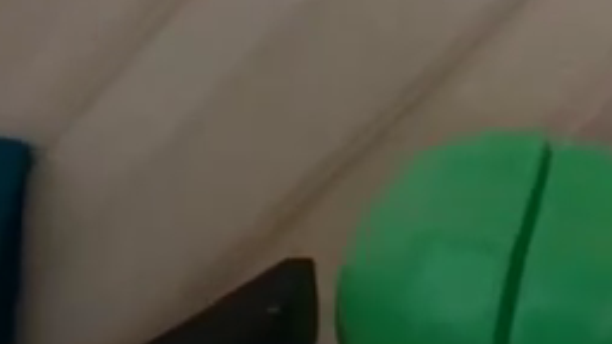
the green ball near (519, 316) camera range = 8.3 cm
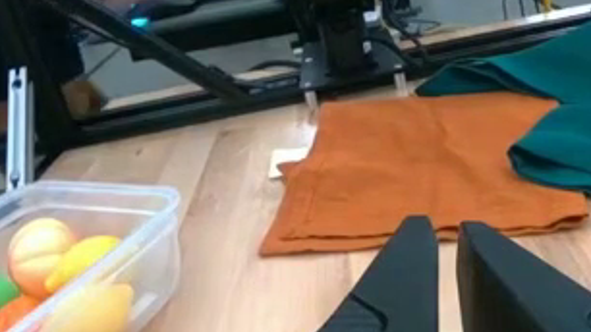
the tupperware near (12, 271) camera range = 41.4 cm
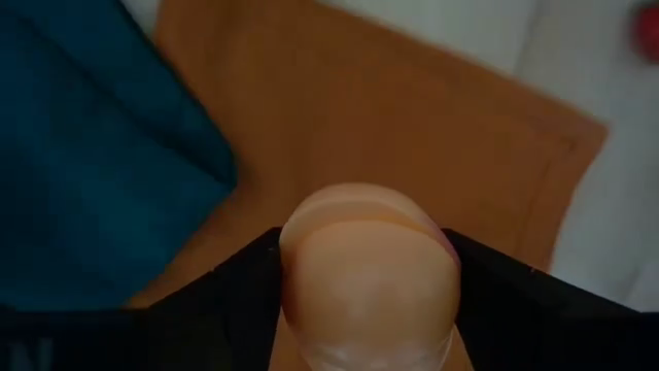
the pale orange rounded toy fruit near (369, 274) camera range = 7.8 cm
